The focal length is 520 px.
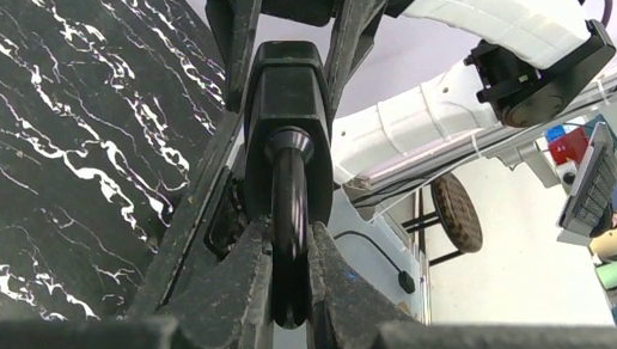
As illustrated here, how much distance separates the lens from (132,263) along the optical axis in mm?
504

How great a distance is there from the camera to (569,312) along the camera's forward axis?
94.92 inches

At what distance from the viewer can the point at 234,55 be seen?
191 millimetres

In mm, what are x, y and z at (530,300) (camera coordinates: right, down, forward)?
(1075, 611, 2528)

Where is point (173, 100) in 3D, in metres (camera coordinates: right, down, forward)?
(-0.172, -0.094, 0.656)

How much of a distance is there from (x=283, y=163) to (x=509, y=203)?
121.08 inches

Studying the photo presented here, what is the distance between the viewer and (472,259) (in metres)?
2.845

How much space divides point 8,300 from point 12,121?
16.1 cm

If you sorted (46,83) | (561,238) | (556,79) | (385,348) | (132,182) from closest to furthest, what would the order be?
(385,348) → (556,79) → (46,83) → (132,182) → (561,238)

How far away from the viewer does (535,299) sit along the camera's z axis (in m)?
2.526

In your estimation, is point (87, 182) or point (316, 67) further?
point (87, 182)

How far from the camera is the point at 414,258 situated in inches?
43.99

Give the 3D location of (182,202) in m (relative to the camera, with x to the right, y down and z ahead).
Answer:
(-0.146, 0.032, 0.596)

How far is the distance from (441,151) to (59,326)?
906 millimetres

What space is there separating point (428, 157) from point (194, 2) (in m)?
0.470

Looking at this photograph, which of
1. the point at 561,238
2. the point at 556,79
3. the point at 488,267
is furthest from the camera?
the point at 488,267

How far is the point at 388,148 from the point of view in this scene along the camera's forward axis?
1.887 ft

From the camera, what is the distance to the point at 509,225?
2872mm

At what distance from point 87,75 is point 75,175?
126mm

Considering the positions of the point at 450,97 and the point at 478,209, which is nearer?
the point at 450,97

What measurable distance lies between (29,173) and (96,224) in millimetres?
75

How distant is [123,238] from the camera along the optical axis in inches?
19.92

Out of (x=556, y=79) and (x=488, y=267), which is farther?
(x=488, y=267)
